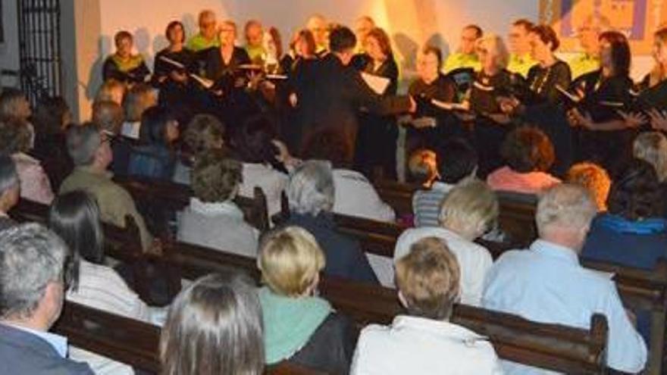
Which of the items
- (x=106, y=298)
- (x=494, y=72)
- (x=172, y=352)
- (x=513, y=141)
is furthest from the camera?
(x=494, y=72)

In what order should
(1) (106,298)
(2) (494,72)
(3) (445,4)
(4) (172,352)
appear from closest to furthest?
(4) (172,352)
(1) (106,298)
(2) (494,72)
(3) (445,4)

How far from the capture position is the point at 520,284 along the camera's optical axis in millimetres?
6264

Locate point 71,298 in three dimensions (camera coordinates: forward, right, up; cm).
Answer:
(615, -90, -38)

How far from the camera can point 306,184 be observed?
7.58m

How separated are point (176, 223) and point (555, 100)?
5.40 metres

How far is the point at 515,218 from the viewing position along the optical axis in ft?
29.6

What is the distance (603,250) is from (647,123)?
21.6ft

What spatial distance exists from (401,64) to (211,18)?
2.40 meters

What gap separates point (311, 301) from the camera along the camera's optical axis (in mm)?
5619

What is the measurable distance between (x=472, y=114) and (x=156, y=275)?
8.06 meters

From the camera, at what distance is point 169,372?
13.6 feet

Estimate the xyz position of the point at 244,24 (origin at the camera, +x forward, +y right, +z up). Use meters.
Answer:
(20.19, -1.00, 1.83)

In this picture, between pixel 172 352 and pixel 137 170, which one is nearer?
pixel 172 352

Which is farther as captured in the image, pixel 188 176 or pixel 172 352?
pixel 188 176

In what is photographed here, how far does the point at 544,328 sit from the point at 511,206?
3.40m

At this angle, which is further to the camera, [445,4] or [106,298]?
[445,4]

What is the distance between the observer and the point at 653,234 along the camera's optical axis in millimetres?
7352

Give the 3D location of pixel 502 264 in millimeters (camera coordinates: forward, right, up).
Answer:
(6419, 601, -273)

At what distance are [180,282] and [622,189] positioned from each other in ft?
6.05

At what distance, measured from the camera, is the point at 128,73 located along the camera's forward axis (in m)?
17.6

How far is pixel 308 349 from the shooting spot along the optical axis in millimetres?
5604

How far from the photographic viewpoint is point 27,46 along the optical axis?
1828cm
